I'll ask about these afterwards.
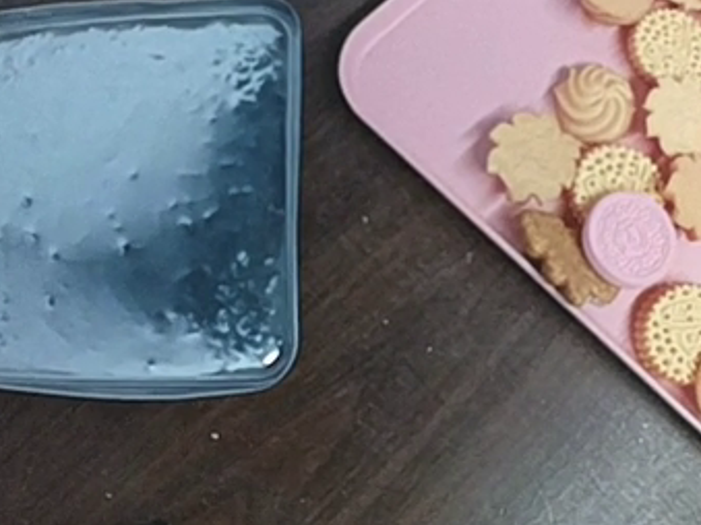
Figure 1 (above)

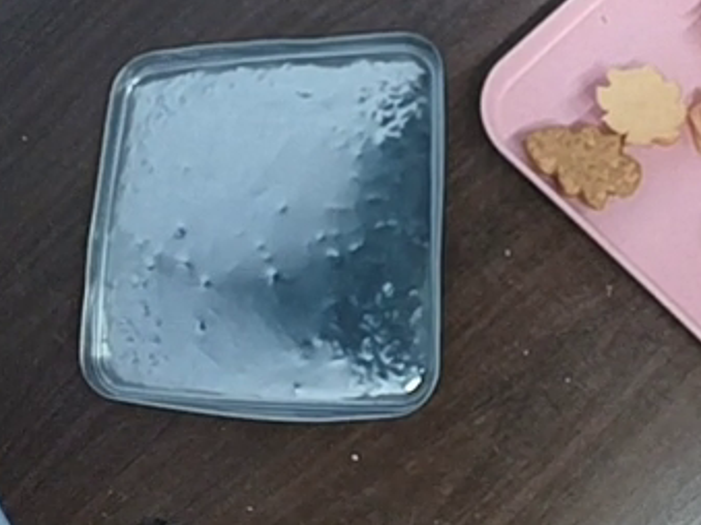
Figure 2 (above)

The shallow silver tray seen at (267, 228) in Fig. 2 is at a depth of 340 millimeters.
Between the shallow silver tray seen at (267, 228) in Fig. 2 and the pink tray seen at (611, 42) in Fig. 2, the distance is 194 millimeters.
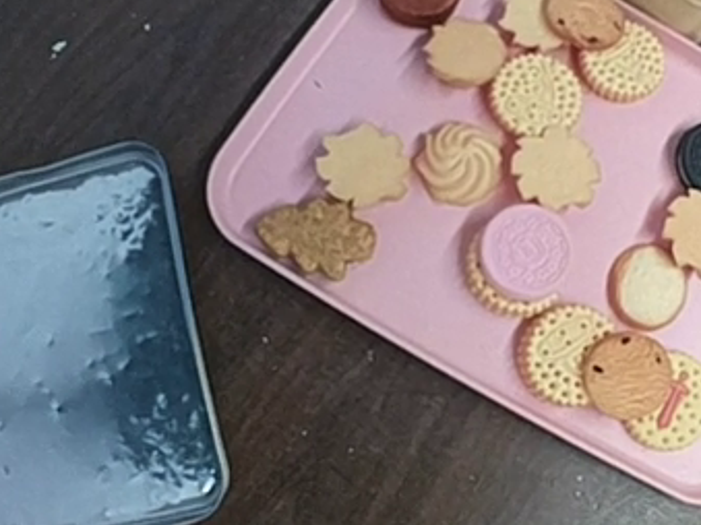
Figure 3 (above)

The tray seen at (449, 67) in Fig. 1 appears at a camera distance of 323 millimeters.
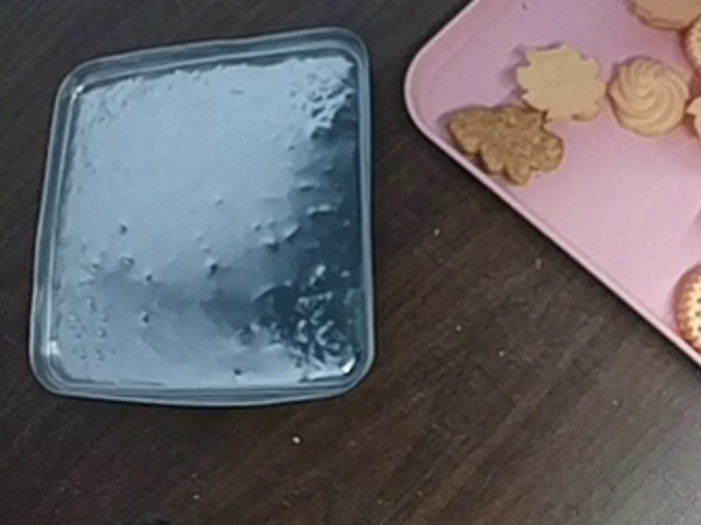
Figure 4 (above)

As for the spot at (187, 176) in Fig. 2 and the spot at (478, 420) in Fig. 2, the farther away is the spot at (187, 176) in Fig. 2.
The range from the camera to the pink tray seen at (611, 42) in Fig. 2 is 317 millimeters.
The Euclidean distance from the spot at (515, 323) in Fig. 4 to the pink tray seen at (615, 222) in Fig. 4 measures 66 millimeters.
